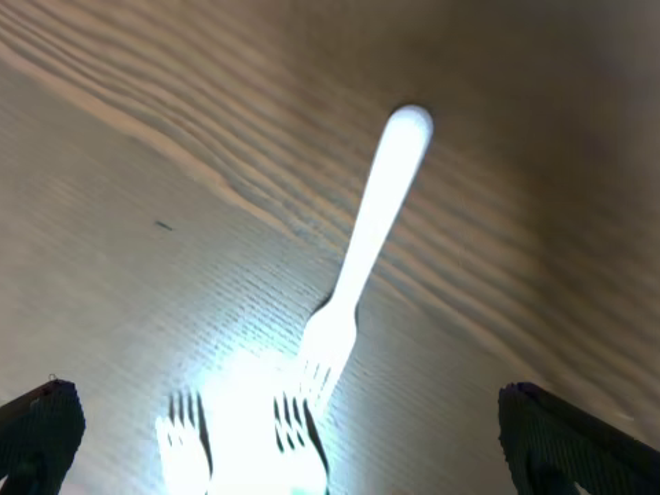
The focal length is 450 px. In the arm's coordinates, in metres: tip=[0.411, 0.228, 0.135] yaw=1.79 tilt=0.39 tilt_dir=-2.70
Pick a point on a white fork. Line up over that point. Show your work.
White fork: pixel (329, 332)
Going straight down, the gripper lands at: (306, 290)
Offset right in the picture: about 0.011 m
Offset up in the picture: about -0.022 m
Picture right, in the arm's axes = (cos(yaw), sin(yaw)) = (cos(1.79), sin(1.79)) = (-0.217, 0.976)
Picture up, in the arm's axes = (-sin(yaw), cos(yaw)) = (-0.976, -0.217)
Move = offset right * picture right + offset up * picture up = 0.011 * (-0.217, 0.976) + (-0.022) * (-0.976, -0.217) = (0.019, 0.016) m
New position = tip + move = (0.411, 0.228) + (0.019, 0.016) = (0.430, 0.244) m
Length of the move = sqrt(0.019^2 + 0.016^2) = 0.025 m
Lined up before moving (within 0.02 m)? 0.025 >= 0.02, so no
